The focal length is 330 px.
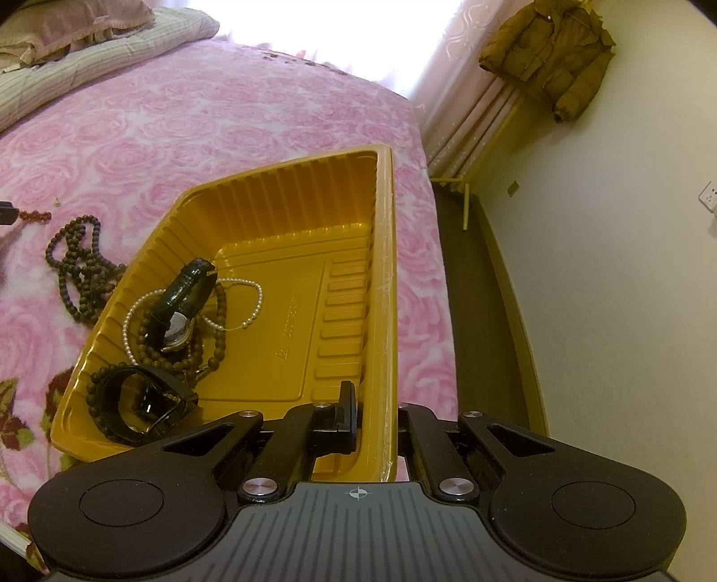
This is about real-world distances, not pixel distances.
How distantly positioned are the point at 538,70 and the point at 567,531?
1.85 metres

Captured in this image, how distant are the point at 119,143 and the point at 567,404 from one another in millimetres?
1419

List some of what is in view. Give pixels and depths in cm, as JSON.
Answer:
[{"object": "yellow tray", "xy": [385, 251], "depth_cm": 15.4}]

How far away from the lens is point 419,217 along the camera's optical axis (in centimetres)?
50.7

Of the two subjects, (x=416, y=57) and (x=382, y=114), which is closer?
(x=382, y=114)

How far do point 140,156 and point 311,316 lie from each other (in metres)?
0.37

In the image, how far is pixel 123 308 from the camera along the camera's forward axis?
0.20m

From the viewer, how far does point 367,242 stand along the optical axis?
0.886 feet

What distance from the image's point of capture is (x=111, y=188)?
30.5cm

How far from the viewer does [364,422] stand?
0.10 metres

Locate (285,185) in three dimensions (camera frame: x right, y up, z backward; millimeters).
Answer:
(-64, 110, -278)

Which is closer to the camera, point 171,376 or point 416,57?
point 171,376

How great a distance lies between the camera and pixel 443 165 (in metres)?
1.85

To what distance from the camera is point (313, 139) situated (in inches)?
22.34

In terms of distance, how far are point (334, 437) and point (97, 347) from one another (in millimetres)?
188

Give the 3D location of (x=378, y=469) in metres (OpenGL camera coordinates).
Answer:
(0.006, -0.045, -0.086)

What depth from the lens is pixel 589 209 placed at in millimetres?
1125

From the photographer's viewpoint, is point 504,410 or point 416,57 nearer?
point 504,410
